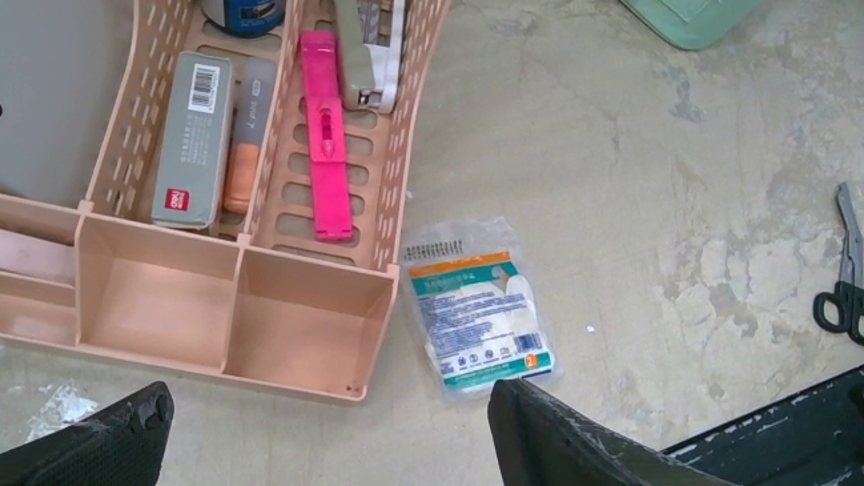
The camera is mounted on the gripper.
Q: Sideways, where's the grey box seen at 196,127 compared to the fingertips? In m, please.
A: Left 0.096 m
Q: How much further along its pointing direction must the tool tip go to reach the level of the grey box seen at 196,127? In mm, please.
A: About 219 mm
